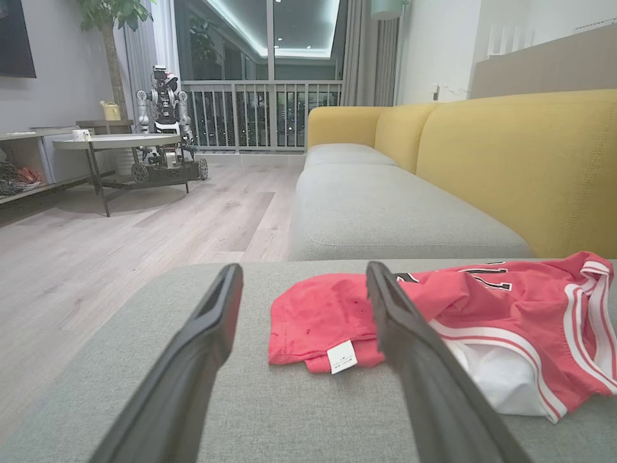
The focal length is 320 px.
[INFO] distance from camera to the surface at (27, 271): 1.25 m.
[INFO] farther of the surface at (125, 166) and the surface at (186, 23): The surface at (186, 23).
[INFO] lens-to-surface at (328, 79) distance: 3.55 m.
